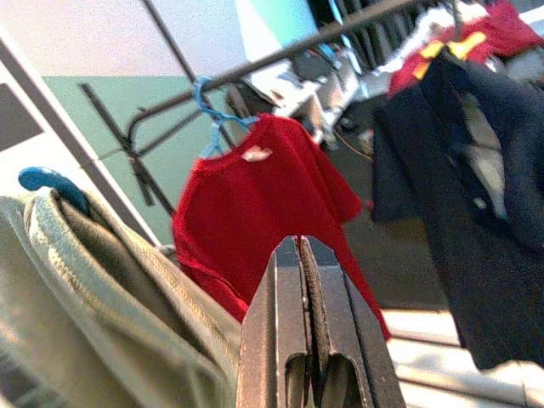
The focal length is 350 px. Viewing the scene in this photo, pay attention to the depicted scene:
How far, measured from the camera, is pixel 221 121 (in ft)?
1.824

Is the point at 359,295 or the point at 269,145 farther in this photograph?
the point at 269,145

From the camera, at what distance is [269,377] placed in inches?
2.53

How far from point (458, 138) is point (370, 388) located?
1.437 ft

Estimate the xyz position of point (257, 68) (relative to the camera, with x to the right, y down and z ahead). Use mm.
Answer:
(-18, -176, 471)

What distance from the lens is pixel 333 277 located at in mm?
83

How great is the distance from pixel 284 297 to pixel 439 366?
1.050 meters

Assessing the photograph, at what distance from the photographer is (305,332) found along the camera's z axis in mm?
70

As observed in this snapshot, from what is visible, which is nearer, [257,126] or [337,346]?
[337,346]

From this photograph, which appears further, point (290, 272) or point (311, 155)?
point (311, 155)

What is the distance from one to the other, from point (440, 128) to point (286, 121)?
10.75 inches

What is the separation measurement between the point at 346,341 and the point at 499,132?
38.2 centimetres

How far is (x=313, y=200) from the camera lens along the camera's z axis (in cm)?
63.2

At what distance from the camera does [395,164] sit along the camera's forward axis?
55.9cm

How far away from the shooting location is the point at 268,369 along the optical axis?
0.066 m

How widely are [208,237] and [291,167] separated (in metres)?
0.189

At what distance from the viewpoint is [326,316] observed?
0.241 ft

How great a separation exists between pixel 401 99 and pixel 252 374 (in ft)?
1.567

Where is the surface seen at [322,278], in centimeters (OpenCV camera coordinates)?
(1.3, 1.9, 8.2)

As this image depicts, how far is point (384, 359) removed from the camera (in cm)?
6.8

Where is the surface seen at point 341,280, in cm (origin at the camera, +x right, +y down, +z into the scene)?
(1.7, 2.0, 8.3)
